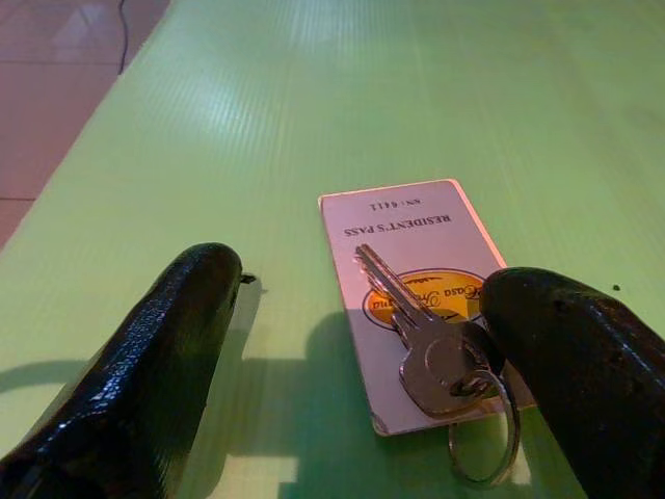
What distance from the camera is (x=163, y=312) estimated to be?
0.07 metres

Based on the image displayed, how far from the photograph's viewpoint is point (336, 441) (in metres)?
0.10

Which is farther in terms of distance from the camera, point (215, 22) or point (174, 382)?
point (215, 22)

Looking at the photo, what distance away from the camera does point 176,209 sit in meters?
0.14

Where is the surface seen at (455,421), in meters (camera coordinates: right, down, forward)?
(0.026, 0.038, 0.091)

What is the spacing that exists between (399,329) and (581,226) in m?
0.07

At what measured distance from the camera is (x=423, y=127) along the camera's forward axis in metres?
0.16

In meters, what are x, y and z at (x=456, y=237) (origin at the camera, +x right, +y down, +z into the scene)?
(0.037, -0.002, 0.125)

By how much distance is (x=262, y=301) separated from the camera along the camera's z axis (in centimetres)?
11.5

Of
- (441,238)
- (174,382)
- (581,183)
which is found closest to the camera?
(174,382)

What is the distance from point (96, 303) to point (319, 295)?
0.06 meters

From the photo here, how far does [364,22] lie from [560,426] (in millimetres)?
206

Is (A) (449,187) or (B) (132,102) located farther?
(B) (132,102)

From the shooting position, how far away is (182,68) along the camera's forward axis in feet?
0.63

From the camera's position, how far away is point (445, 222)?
12.8 centimetres

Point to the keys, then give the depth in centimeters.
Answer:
(436, 359), 9.7 centimeters

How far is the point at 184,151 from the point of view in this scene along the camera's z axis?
0.507ft

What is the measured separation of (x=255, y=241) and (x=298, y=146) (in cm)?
4.7

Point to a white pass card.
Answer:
(416, 270)
